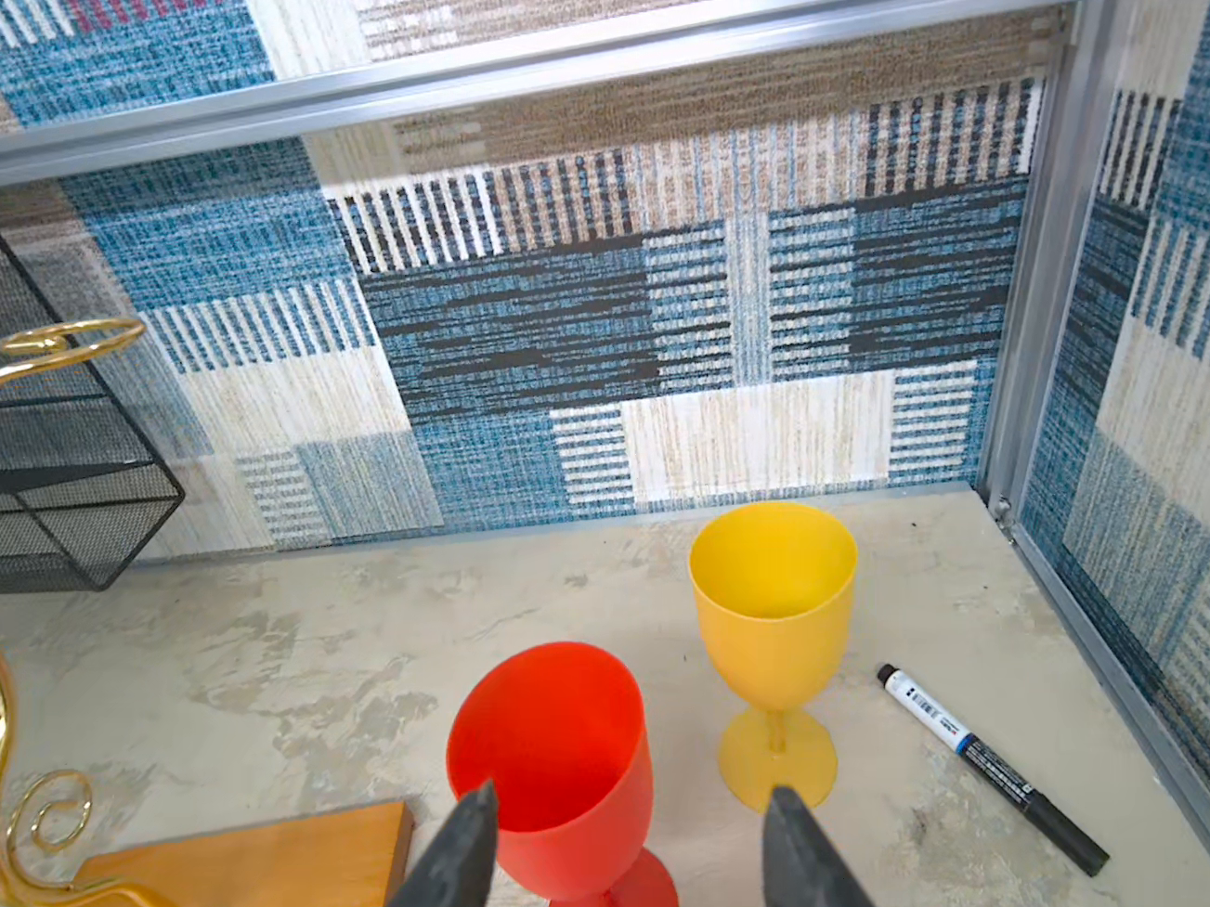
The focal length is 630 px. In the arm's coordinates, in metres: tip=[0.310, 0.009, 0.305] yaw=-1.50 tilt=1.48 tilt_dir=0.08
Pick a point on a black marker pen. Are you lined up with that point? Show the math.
Black marker pen: at (992, 766)
Spot straight below the gripper: below the picture
Offset right in the picture ≈ 0.181 m
Offset up in the picture ≈ 0.171 m
Picture right, in the arm's axes = (cos(yaw), sin(yaw)) = (cos(-1.50), sin(-1.50)) = (0.071, -0.997)
Picture up, in the arm's axes = (-sin(yaw), cos(yaw)) = (0.997, 0.071)
Move = offset right × picture right + offset up × picture up = 0.181 × (0.071, -0.997) + 0.171 × (0.997, 0.071) = (0.183, -0.168) m
Target = tip + move = (0.310, 0.009) + (0.183, -0.168) = (0.493, -0.159) m
Length of the move = √(0.183² + (-0.168)²) = 0.248 m
Lined up (within 0.02 m)? 0.248 ≥ 0.02, so no
